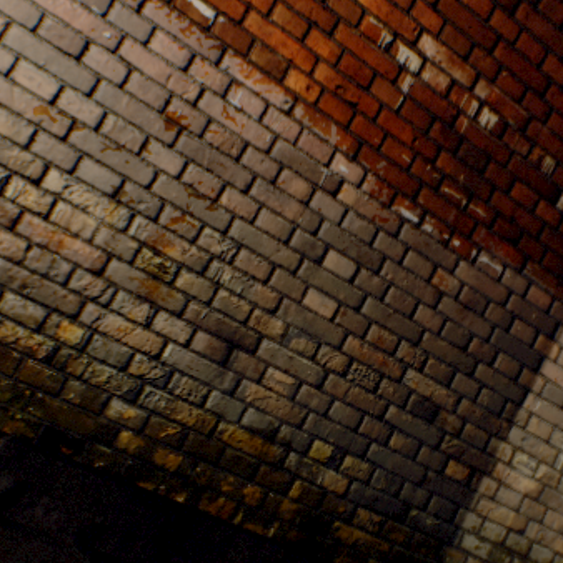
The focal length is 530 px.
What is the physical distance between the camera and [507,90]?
2.50m

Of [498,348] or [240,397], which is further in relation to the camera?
[498,348]

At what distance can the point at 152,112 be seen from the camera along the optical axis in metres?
2.24

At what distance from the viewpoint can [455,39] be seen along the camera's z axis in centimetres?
247

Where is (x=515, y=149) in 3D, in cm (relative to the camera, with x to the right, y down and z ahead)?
(109, -60, 249)

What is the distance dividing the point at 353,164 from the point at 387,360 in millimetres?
844

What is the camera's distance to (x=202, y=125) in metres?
2.27

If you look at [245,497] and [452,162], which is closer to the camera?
[245,497]

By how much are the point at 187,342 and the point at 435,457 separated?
3.92ft

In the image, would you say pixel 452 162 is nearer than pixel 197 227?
No

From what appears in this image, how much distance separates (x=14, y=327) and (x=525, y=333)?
213 cm

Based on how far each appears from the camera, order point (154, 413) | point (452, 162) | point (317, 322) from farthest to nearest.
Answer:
point (452, 162)
point (317, 322)
point (154, 413)

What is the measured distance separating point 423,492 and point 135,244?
1.59 metres

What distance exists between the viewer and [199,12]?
2315mm

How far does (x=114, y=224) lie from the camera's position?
2.16 meters

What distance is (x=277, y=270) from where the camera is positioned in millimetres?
2248

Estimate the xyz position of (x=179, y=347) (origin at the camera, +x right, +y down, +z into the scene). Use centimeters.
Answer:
(-39, 27, 214)

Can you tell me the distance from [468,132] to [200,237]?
1.28 meters

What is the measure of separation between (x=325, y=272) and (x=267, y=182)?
422 mm

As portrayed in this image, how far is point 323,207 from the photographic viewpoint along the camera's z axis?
232cm

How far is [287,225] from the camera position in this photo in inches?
89.7

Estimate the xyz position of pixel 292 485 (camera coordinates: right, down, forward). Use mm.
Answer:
(42, 854, 2132)

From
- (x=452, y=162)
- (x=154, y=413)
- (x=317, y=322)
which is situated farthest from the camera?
(x=452, y=162)
